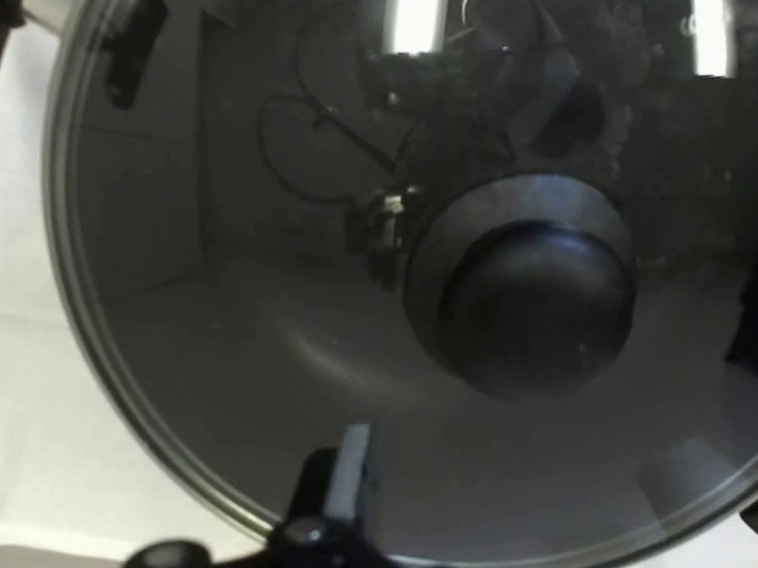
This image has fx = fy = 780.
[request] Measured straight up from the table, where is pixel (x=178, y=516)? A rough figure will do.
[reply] about 0.00 m
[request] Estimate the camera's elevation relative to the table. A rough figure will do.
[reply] about 0.32 m
